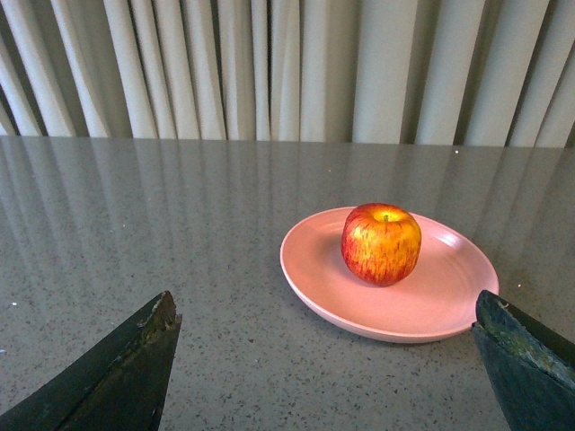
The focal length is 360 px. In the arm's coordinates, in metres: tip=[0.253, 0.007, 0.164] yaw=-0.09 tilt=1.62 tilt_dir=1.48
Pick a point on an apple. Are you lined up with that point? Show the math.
Apple: at (382, 233)
Spot straight below the gripper: below the picture
Gap right in the picture ≈ 0.075 m
Gap up in the picture ≈ 0.181 m
Picture right, in the arm's axes = (cos(yaw), sin(yaw)) = (cos(-0.09), sin(-0.09)) = (0.996, -0.090)
Picture up, in the arm's axes = (-sin(yaw), cos(yaw)) = (0.090, 0.996)
Move = gap right × picture right + gap up × picture up = 0.075 × (0.996, -0.090) + 0.181 × (0.090, 0.996) = (0.091, 0.174) m
Goal = tip + move = (0.253, 0.007) + (0.091, 0.174) = (0.344, 0.181) m
Distance to move = √(0.091² + 0.174²) = 0.196 m
Lined up (within 0.02 m)? 0.196 ≥ 0.02, so no
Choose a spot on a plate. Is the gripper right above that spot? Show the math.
Plate: at (428, 307)
Spot straight below the gripper: below the picture
Gap right in the picture ≈ 0.120 m
Gap up in the picture ≈ 0.160 m
Picture right, in the arm's axes = (cos(yaw), sin(yaw)) = (cos(-0.09), sin(-0.09)) = (0.996, -0.090)
Picture up, in the arm's axes = (-sin(yaw), cos(yaw)) = (0.090, 0.996)
Move = gap right × picture right + gap up × picture up = 0.120 × (0.996, -0.090) + 0.160 × (0.090, 0.996) = (0.134, 0.149) m
Goal = tip + move = (0.253, 0.007) + (0.134, 0.149) = (0.387, 0.156) m
Distance to move = √(0.134² + 0.149²) = 0.200 m
Lined up (within 0.02 m)? 0.200 ≥ 0.02, so no
